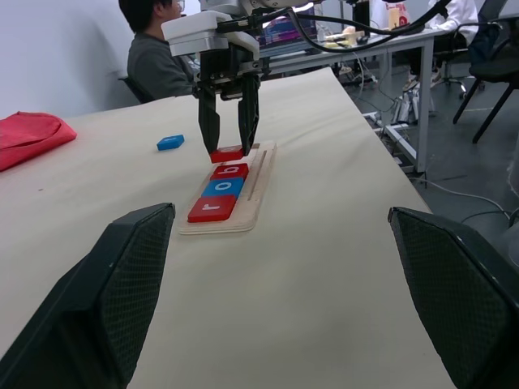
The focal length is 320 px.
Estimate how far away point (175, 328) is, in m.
0.12
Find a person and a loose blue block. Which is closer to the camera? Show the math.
Person: pixel (154, 57), depth ~ 89.8 cm
Loose blue block: pixel (171, 143), depth ~ 40.2 cm
Compare the depths: 40.2 < 89.8
Closer: loose blue block
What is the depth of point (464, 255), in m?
0.07
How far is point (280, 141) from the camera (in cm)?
34.3
